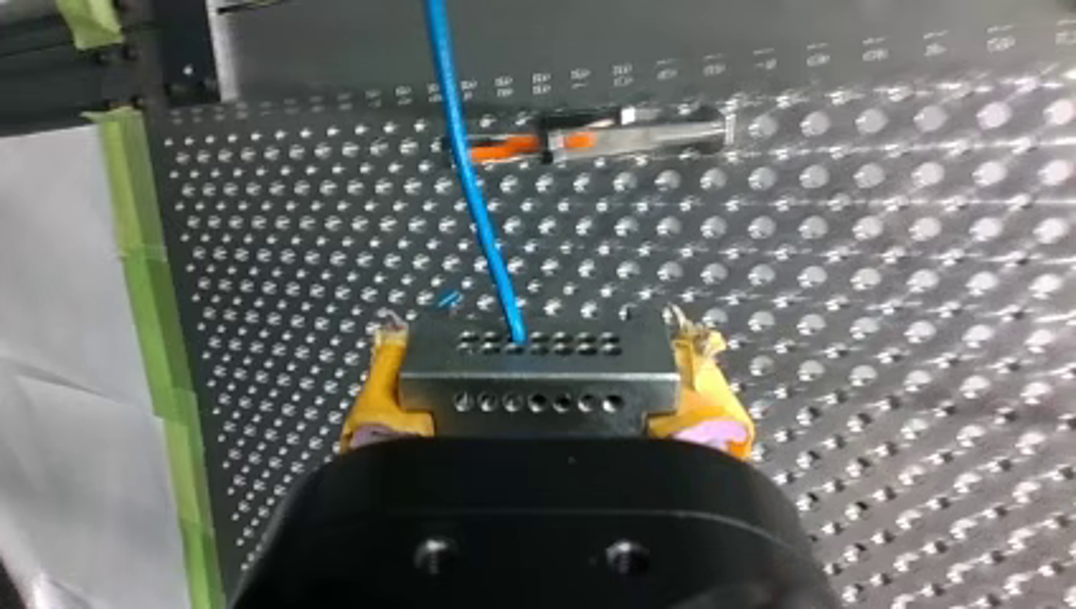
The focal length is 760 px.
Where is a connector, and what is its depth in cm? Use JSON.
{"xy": [534, 381], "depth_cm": 11.9}
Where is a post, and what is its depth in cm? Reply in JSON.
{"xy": [661, 123], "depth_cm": 32.7}
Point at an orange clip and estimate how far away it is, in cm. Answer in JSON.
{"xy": [498, 150], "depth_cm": 36.7}
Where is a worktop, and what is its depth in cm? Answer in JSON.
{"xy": [889, 318], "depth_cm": 30.1}
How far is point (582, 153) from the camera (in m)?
0.35
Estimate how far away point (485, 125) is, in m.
0.37
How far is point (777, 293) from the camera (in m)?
0.32
